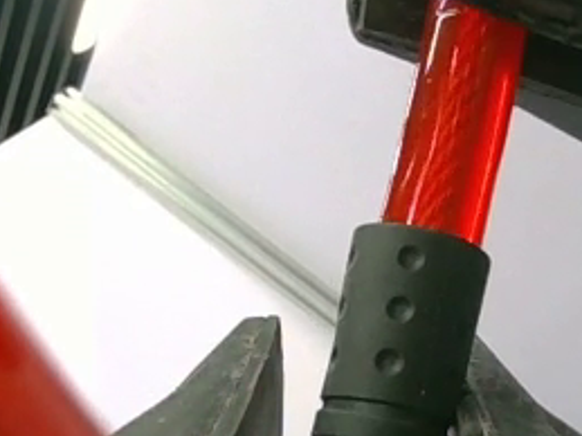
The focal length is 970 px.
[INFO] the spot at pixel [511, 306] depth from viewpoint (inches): 40.2
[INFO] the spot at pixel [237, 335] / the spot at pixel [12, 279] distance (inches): 37.0
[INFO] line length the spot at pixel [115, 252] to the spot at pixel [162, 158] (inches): 5.6
